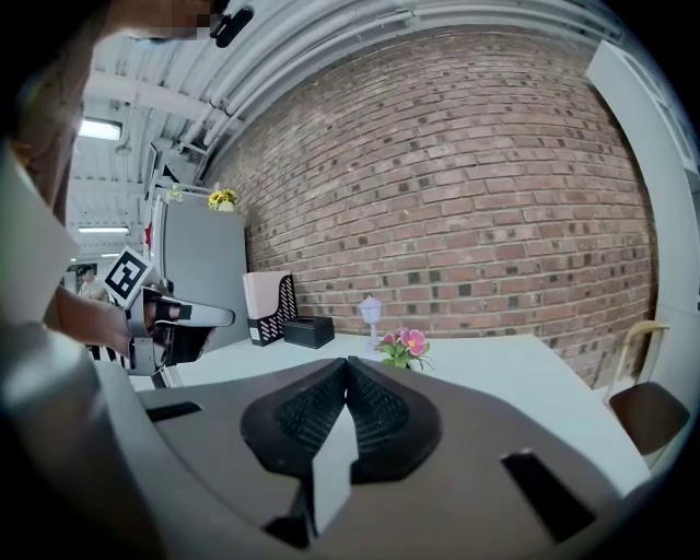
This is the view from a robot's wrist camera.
Query: Length of the straight line joining the spot at pixel (292, 154) and the flowers at (405, 347)? Report lengths in m.
Result: 1.131
Query: So how far is the spot at pixel (317, 152) from the spot at pixel (450, 275)? Report lengths in m.
Result: 0.876
Query: Is the spot at pixel (292, 154) further away from the camera than the flowers at (405, 347)? (Y/N)
Result: Y.
Query: I'd like to know which is nearer the camera: the spot at pixel (358, 149) or the spot at pixel (458, 206).
Result: spot at pixel (458, 206)
